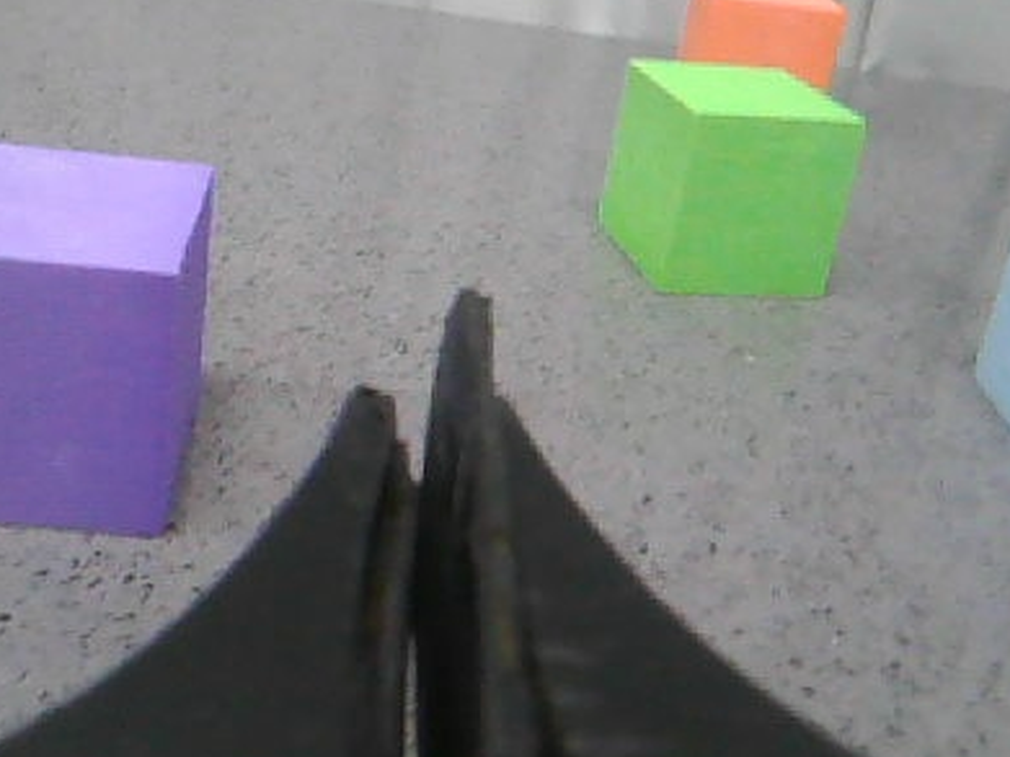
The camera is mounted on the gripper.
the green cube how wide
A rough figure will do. approx. 8 cm
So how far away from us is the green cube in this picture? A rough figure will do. approx. 40 cm
